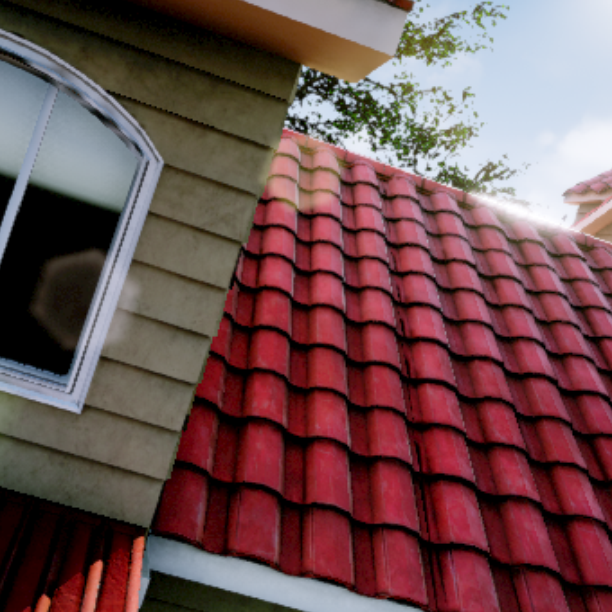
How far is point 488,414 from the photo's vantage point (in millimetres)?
5310

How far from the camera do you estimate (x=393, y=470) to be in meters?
4.52

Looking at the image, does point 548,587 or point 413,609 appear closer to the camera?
point 413,609

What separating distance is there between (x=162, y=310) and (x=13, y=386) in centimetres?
81

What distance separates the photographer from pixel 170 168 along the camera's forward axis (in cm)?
274

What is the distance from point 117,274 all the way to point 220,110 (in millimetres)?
965

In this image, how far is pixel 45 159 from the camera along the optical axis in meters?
2.61

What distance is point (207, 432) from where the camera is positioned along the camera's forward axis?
4.04 meters

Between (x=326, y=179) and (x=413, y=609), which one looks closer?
(x=413, y=609)

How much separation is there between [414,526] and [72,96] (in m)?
3.53

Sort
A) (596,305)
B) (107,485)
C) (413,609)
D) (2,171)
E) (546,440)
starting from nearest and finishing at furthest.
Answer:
1. (2,171)
2. (107,485)
3. (413,609)
4. (546,440)
5. (596,305)

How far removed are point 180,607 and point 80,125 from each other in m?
3.38

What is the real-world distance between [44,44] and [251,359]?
2.81 meters

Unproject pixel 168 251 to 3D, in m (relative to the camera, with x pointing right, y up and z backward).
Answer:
(-0.69, 0.28, -2.78)

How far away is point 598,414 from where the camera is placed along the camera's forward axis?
5866 millimetres

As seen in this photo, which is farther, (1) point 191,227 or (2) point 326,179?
(2) point 326,179

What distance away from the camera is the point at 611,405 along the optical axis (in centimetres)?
616

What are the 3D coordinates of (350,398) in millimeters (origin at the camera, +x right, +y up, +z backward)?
(304, -695, -4824)

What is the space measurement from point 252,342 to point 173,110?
2.40m

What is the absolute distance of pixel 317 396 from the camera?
4.64 metres

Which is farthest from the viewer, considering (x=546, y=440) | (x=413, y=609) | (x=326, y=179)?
(x=326, y=179)

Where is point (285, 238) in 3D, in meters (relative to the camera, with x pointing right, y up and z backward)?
(-0.23, 0.68, -5.57)

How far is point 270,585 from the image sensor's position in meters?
3.85
